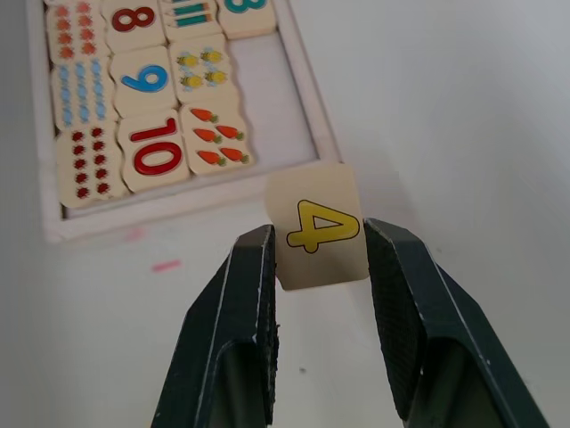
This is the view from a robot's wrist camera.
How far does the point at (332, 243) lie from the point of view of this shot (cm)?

9.8

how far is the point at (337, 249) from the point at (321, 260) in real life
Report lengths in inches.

0.2

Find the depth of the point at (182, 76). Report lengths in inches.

6.4

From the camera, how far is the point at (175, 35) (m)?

0.170

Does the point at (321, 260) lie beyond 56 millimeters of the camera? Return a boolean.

true

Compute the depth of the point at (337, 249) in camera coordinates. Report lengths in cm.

9.8

